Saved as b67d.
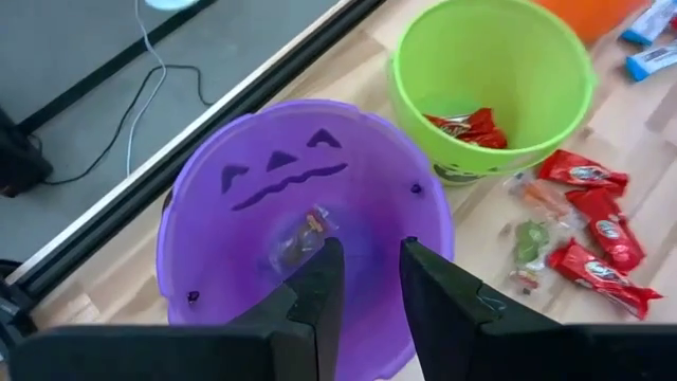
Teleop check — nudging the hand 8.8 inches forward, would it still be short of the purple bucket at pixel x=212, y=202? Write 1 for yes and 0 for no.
0

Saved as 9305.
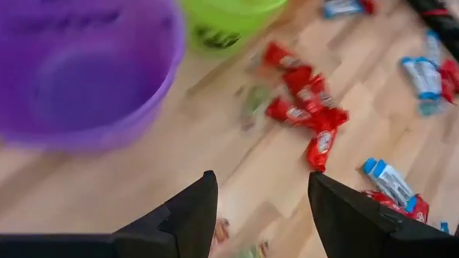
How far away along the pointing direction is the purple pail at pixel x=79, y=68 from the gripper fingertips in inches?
~7.7 inches.

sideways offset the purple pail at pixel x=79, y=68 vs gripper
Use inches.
Left by 7.8 inches.

